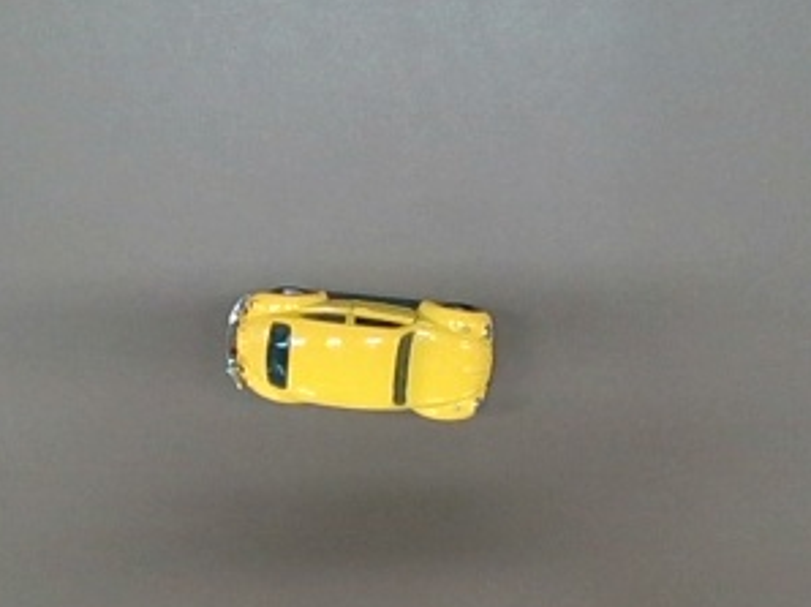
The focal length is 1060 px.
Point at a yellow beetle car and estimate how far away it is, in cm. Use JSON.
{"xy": [303, 347], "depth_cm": 41.6}
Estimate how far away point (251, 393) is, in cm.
45.6
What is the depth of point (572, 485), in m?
0.463
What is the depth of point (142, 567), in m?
0.476
